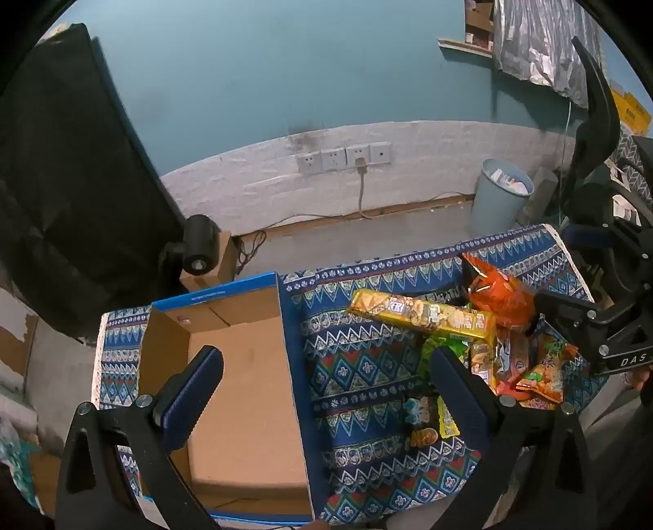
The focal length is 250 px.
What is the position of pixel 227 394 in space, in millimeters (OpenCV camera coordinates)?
(-156, 192, 349)

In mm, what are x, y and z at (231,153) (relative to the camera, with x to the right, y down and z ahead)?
(-313, -407, 729)

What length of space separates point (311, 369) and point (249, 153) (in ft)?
2.329

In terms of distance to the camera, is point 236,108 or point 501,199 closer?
point 236,108

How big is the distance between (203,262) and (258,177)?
0.356 m

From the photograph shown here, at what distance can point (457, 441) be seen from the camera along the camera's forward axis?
0.258 metres

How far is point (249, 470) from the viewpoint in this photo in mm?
277

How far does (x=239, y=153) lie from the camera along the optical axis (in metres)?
0.733

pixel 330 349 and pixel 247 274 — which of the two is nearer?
pixel 330 349

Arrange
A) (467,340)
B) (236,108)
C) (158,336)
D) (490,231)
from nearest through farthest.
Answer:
(467,340), (158,336), (236,108), (490,231)

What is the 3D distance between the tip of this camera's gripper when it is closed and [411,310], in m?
0.231

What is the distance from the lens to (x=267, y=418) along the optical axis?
0.326 meters

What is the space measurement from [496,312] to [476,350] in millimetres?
66

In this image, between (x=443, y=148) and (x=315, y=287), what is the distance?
79.2 centimetres

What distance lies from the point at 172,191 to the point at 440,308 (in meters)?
0.940

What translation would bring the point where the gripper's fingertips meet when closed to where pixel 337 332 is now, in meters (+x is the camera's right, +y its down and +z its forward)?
(0.018, 0.050, 0.237)

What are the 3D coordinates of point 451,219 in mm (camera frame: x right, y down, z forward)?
(555, -245, 988)

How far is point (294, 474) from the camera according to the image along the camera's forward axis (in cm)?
27.2

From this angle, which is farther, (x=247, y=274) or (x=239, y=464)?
(x=247, y=274)

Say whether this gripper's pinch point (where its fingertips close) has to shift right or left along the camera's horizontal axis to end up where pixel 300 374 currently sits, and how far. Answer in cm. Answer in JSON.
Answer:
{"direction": "left", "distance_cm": 3.1}

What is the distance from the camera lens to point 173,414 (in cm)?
6.1

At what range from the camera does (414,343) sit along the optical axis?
0.365m

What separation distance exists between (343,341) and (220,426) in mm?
243

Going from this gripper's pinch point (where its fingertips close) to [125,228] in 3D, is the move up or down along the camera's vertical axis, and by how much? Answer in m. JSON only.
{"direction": "up", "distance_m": 0.168}

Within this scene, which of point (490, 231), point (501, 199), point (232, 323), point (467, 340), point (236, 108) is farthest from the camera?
point (490, 231)

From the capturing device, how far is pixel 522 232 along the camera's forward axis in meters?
0.429

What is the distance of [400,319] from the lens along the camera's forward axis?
327 mm
